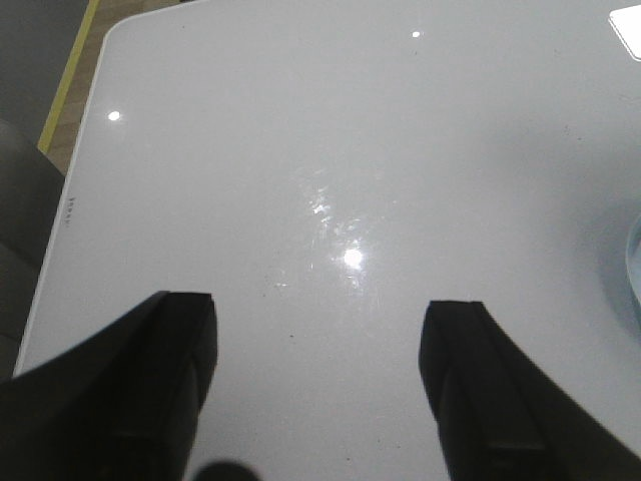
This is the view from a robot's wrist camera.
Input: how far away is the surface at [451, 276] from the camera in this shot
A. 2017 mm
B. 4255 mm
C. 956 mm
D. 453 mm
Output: D. 453 mm
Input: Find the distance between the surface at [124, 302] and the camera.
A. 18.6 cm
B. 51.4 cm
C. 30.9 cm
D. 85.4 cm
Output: B. 51.4 cm
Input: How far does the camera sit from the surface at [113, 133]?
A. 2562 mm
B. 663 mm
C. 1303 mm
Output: B. 663 mm
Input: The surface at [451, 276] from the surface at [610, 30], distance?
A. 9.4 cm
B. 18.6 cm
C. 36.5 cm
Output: C. 36.5 cm
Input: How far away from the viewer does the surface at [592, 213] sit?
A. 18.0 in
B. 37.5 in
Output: A. 18.0 in
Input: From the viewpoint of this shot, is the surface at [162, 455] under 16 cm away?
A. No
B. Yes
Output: B. Yes
